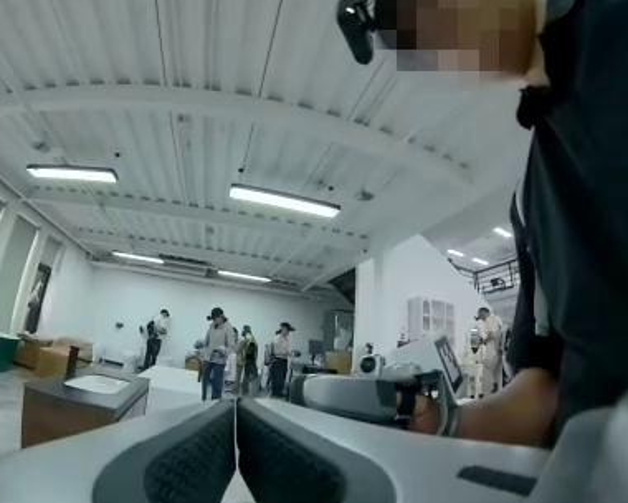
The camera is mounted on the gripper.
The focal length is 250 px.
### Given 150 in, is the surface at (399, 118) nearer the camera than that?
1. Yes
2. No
1.

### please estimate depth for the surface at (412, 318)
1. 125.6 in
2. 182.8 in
2.

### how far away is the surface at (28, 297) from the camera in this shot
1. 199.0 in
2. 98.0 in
2.

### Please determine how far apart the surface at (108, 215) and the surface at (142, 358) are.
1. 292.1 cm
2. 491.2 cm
1.

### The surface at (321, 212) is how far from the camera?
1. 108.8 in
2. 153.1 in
1.

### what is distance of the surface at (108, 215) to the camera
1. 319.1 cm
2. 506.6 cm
1.

